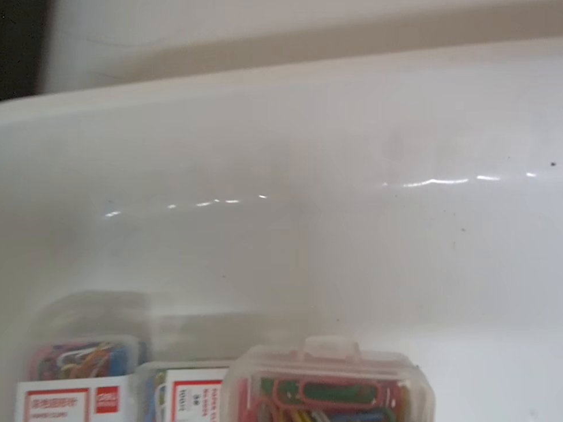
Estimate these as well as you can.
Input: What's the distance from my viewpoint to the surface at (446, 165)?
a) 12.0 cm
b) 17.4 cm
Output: b
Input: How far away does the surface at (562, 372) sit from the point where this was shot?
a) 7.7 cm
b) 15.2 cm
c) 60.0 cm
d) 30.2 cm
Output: b
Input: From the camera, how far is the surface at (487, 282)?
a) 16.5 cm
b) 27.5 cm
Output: a
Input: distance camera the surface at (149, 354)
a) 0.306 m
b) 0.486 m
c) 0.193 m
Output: c
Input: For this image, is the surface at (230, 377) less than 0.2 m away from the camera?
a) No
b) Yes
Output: b
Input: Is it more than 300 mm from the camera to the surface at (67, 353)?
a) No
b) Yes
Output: a
